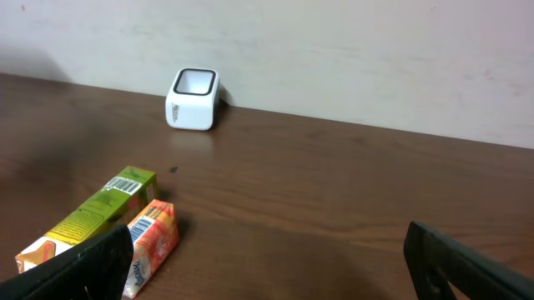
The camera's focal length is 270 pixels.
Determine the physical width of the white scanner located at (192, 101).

That'd be about 92 millimeters.

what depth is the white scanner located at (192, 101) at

I'd say 483 millimeters.

